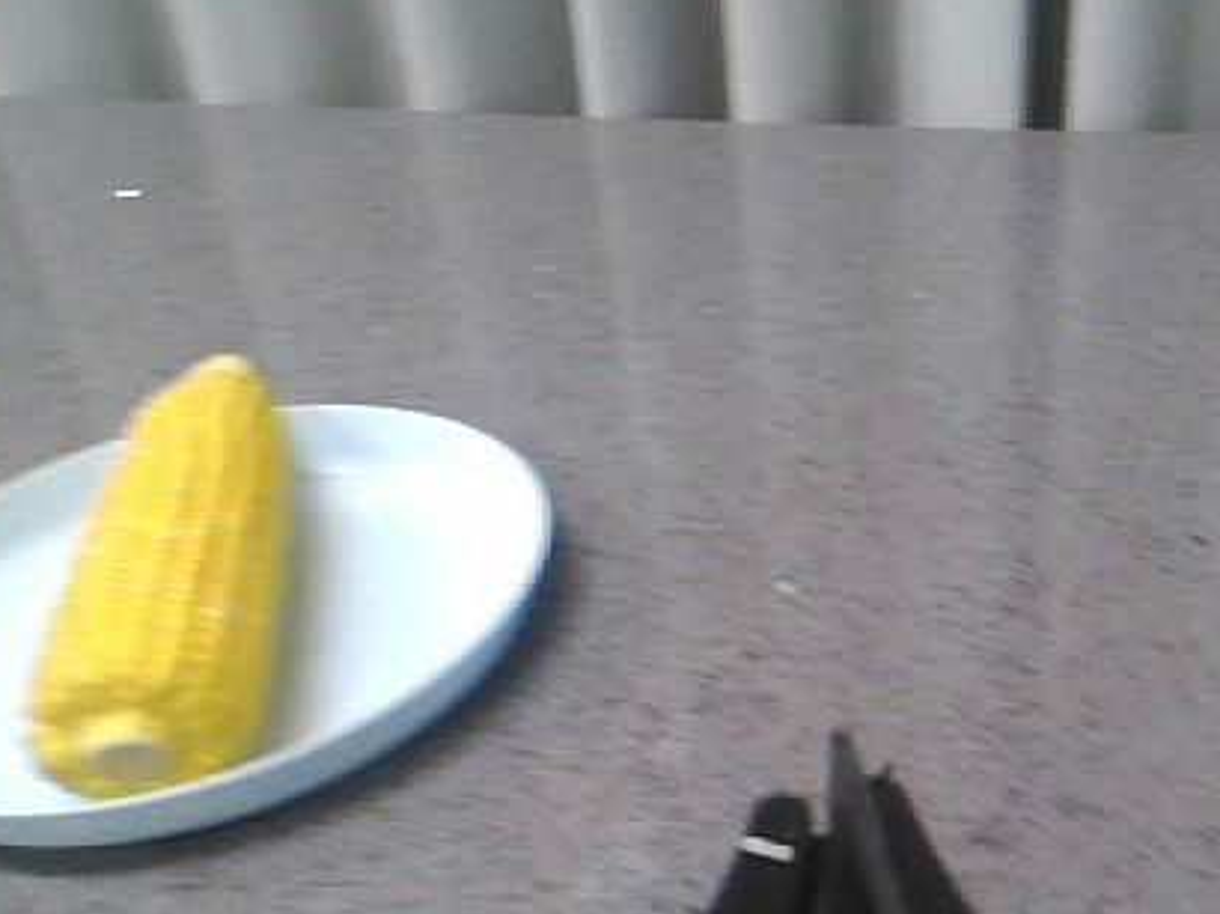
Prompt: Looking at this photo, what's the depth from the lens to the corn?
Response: 33 cm

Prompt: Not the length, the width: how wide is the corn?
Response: 5 cm

